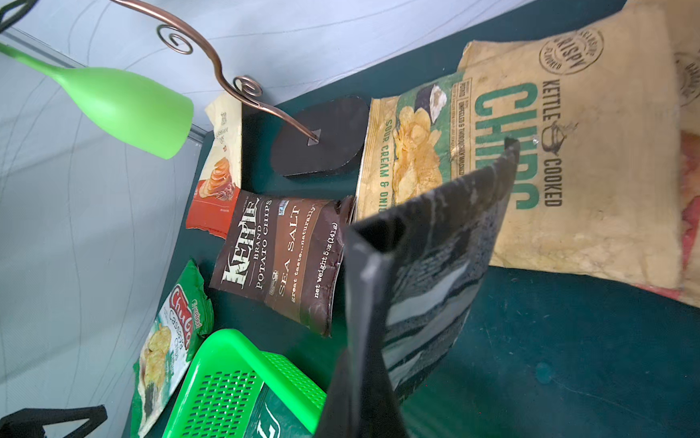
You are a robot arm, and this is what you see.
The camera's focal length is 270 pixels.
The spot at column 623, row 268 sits 20.0 cm from the camera.
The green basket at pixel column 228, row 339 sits 31.8 cm from the camera.
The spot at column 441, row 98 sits 29.5 cm from the camera.
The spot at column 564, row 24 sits 28.8 cm from the camera.
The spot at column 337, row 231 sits 35.5 cm from the camera.
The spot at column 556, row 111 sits 22.3 cm from the camera.
